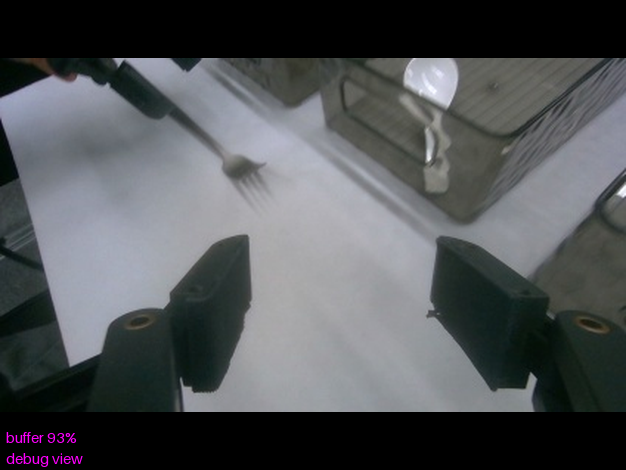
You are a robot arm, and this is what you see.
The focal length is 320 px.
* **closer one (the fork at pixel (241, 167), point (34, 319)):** the fork at pixel (241, 167)
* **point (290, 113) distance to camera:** 29.7 centimetres
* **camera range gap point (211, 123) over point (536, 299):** 24.0 centimetres
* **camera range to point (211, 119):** 31.0 centimetres
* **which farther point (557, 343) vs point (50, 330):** point (50, 330)
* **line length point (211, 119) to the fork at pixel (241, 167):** 7.9 centimetres
